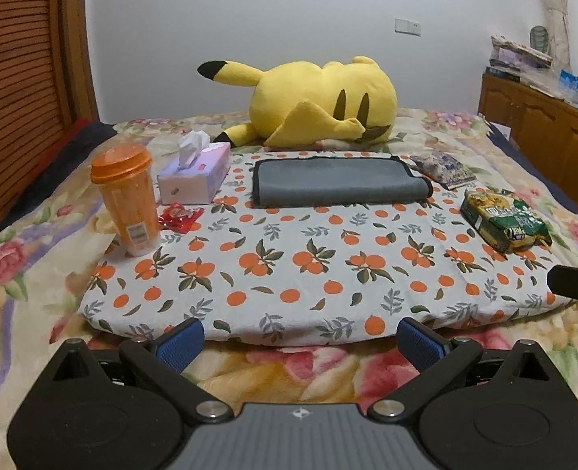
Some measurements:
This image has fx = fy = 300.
The estimated distance from the cabinet @ (539, 116) to the orange-print cloth @ (300, 262) is one hundred sixty-five centimetres.
The camera is separated from the cabinet @ (539, 116) by one hundred eight centimetres.
The segment joining pixel (170, 189) and pixel (424, 151) has a length of sixty-five centimetres.
